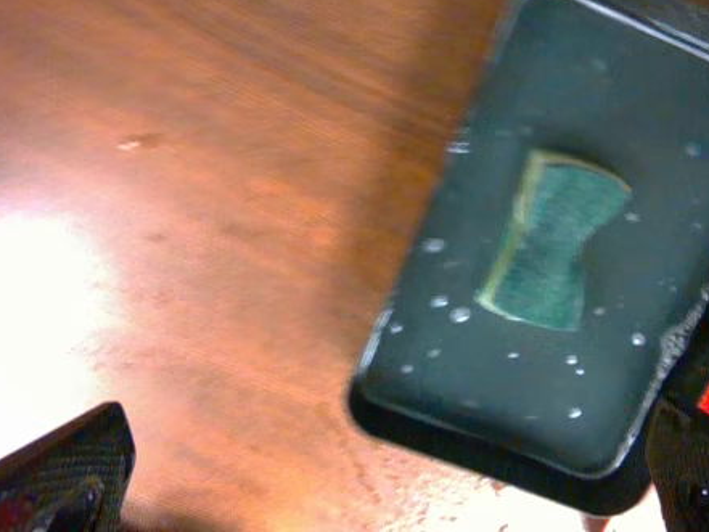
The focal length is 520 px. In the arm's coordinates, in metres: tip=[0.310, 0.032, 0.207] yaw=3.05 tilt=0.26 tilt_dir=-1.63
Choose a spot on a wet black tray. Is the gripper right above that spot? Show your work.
Wet black tray: pixel (682, 100)
Going straight down, the gripper lands at: (395, 229)
Offset right in the picture ≈ 0.161 m
Offset up in the picture ≈ 0.077 m
Picture right, in the arm's axes = (cos(yaw), sin(yaw)) = (cos(3.05), sin(3.05)) = (-0.996, 0.091)
Picture up, in the arm's axes = (-sin(yaw), cos(yaw)) = (-0.091, -0.996)
Move = offset right · picture right + offset up · picture up = 0.161 · (-0.996, 0.091) + 0.077 · (-0.091, -0.996) = (-0.167, -0.062) m
Goal = tip + move = (0.310, 0.032) + (-0.167, -0.062) = (0.143, -0.030) m
Distance to move = √((-0.167)² + (-0.062)²) = 0.178 m
Lined up (within 0.02 m)? 0.178 ≥ 0.02, so no
